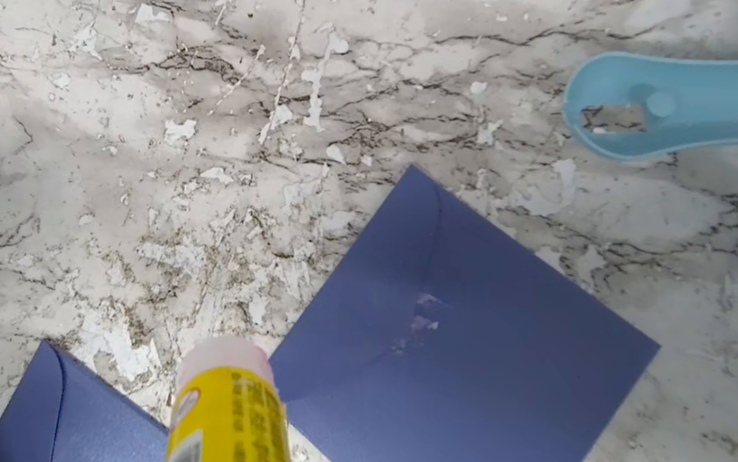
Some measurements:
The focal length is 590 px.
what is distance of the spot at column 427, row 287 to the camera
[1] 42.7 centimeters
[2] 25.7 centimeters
[2] 25.7 centimeters

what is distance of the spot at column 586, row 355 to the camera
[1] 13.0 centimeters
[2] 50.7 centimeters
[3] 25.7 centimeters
[3] 25.7 centimeters

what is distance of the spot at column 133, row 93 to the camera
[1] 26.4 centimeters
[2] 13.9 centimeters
[1] 26.4 centimeters

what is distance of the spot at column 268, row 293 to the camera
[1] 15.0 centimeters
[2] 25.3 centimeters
[2] 25.3 centimeters

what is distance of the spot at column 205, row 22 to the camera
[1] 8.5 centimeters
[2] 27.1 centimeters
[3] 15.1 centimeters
[2] 27.1 centimeters

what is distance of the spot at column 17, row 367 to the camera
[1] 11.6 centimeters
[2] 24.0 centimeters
[2] 24.0 centimeters

